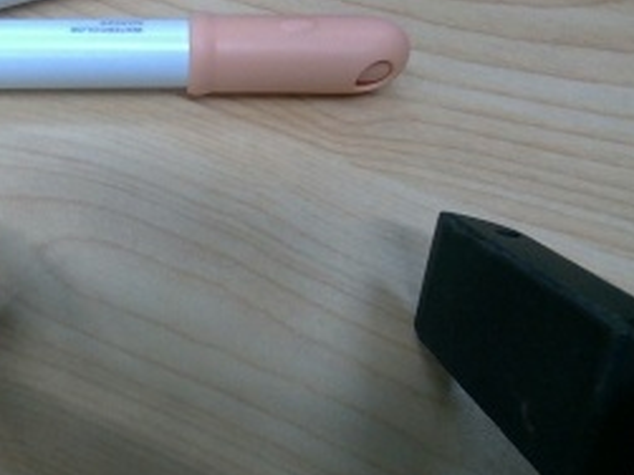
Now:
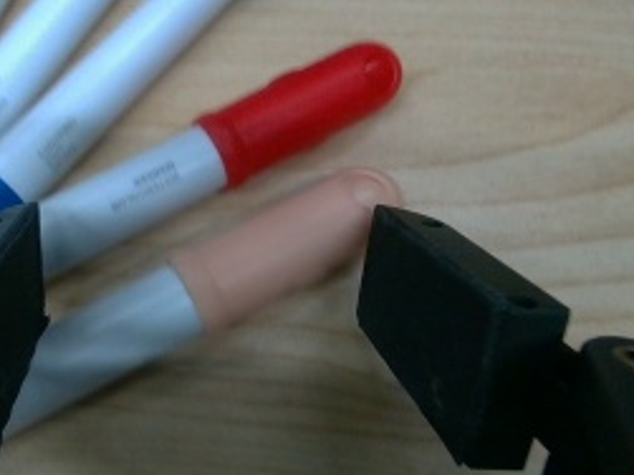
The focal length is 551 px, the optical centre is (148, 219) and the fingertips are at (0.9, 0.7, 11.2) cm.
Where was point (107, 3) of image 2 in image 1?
out of view
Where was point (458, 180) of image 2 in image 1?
[437, 7]
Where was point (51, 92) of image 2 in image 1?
out of view
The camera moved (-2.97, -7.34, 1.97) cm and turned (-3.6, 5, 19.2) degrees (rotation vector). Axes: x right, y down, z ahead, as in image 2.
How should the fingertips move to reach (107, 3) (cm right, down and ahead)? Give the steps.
In image 1: out of view, so can't triangulate
Estimated depth: about 14.0 cm
Right of the camera = (x - centre x) * depth / focal length = (107 - 148) * 14.0 / 551 = -1.0 cm
Down from the camera = (y - centre y) * depth / focal length = (3 - 219) * 14.0 / 551 = -5.5 cm
Offset = (right, down, depth) - fingertips = (-1.0, -5.5, 14.0) - (0.9, 0.7, 11.2) = (-1.9, -6.2, 2.8) cm
Between the fingers? no
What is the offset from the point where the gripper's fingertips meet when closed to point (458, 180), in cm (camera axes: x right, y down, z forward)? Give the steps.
In image 1: (437, 7)
Lens distortion: small
Corrected for the turn = (437, 7) rotated by (3.6, -5, -19.2) degrees = (297, -101)
Disparity in y = -101 - 180 = -281 px
Pixels from centre = -101 - 219 = -320 px
Depth = (focal length * move down - pixels from centre * move ahead) / disparity = (551 * (-7.34) - (-320) * 1.97) / (-281) = (-4044.34 - (-630.4)) / (-281) = -3413.94 / (-281) = 12.1 cm
Right of the camera = (x - centre x) * depth / focal length = (458 - 148) * 12.1 / 551 = 6.8 cm
Down from the camera = (y - centre y) * depth / focal length = (180 - 219) * 12.1 / 551 = -0.9 cm
Offset = (right, down, depth) - fingertips = (6.8, -0.9, 12.1) - (0.9, 0.7, 11.2) = (5.9, -1.6, 0.9) cm
Between the fingers? no
